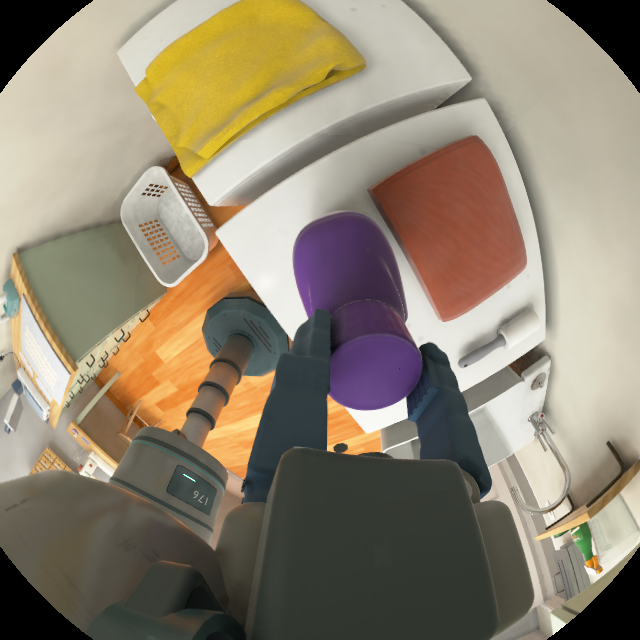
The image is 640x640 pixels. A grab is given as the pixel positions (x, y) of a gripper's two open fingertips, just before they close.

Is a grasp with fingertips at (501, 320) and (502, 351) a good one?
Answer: Yes

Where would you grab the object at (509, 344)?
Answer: [[501, 320], [503, 351]]

